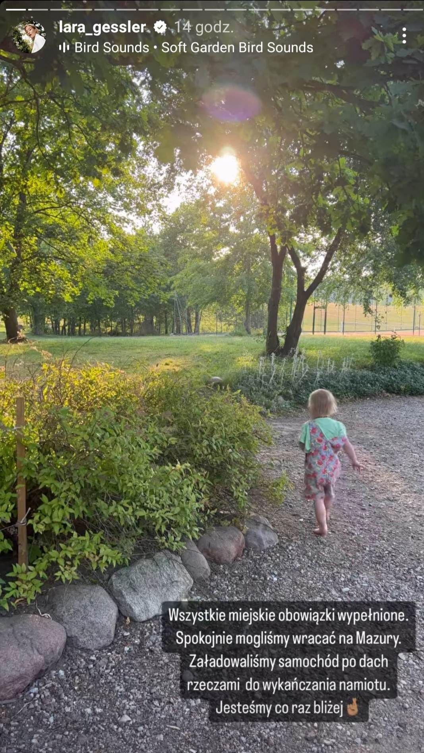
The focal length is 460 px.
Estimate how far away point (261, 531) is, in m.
3.619
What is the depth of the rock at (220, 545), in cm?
333.2
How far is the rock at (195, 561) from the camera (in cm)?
311.1
